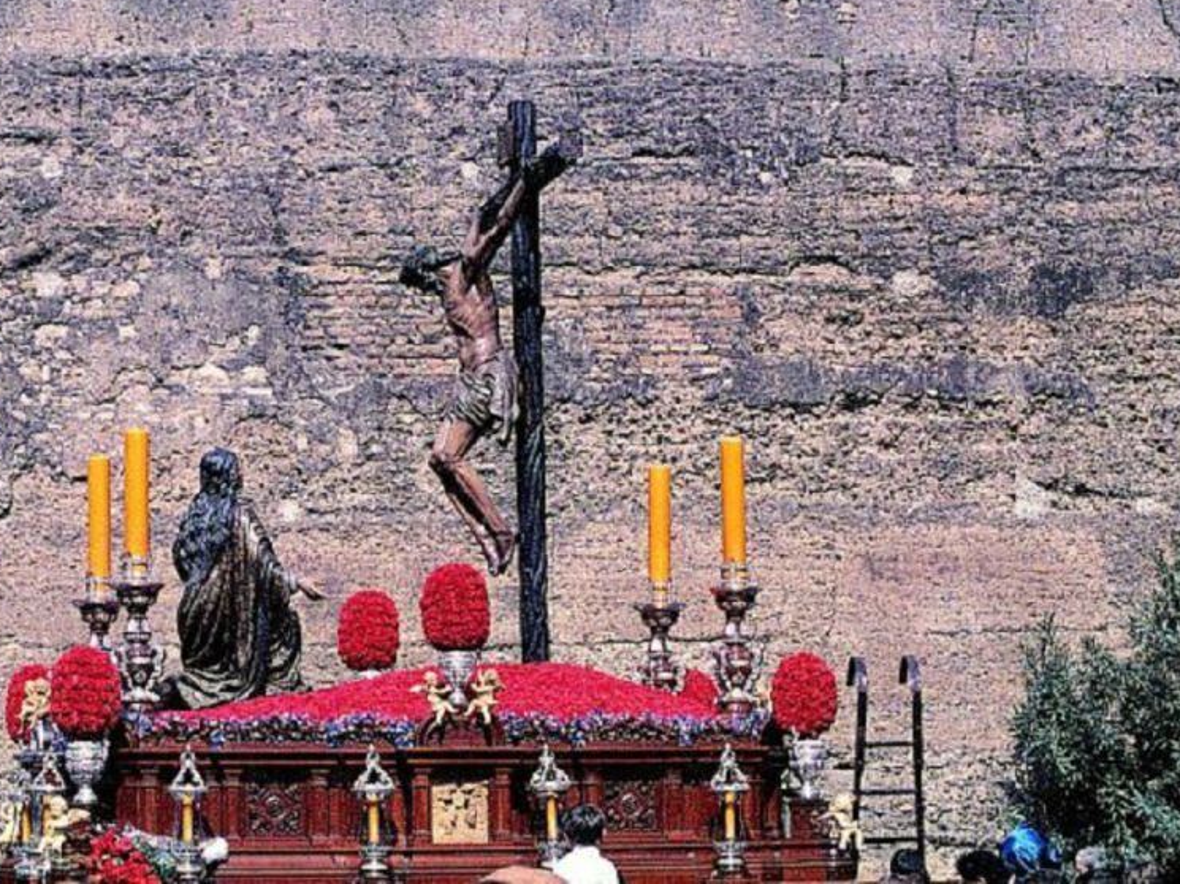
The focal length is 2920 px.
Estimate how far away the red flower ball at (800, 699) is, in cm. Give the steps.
Edges: (804, 650), (804, 738)
Real size ~ 36.5 cm
Apparent size = 738 - 650 = 88 px
Distance = focal length * real size / apparent size = 2920 * 36.5 / 88 = 1211.1 cm
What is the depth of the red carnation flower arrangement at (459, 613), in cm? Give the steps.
Edges: (454, 562), (454, 651)
Real size ~ 36.1 cm
Apparent size = 651 - 562 = 89 px
Distance = focal length * real size / apparent size = 2920 * 36.1 / 89 = 1184.4 cm
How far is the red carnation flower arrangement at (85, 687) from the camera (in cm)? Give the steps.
Edges: (85, 645), (85, 739)
Real size ~ 36.7 cm
Apparent size = 739 - 645 = 94 px
Distance = focal length * real size / apparent size = 2920 * 36.7 / 94 = 1140.0 cm
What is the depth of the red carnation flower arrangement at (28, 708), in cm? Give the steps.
Edges: (30, 663), (19, 742)
Real size ~ 34.0 cm
Apparent size = sqrt((30 - 19)**2 + (742 - 663)**2) = 80 px
Distance = focal length * real size / apparent size = 2920 * 34.0 / 80 = 1241.0 cm
